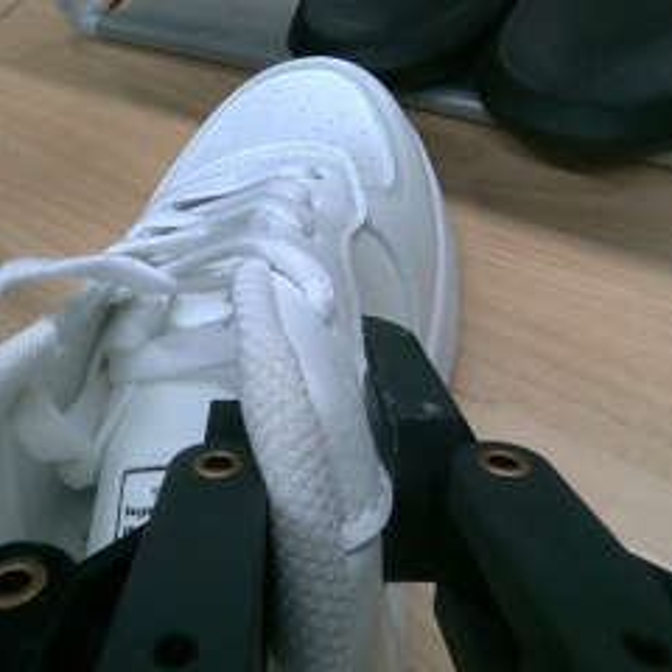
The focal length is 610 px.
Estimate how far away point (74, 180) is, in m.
0.287
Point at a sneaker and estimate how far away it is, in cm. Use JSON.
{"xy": [287, 239], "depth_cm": 11.5}
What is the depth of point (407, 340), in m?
0.103
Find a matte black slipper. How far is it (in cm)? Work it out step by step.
Position in the image: (410, 40)
Opposite edges: (289, 44), (480, 44)
Size in the image = 480 - 289 = 191 px
Actual size ≈ 7.4 cm
Depth = focal length · actual size / size in the image = 610 · 7.4 / 191 = 23.6 cm
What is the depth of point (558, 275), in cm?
19.6
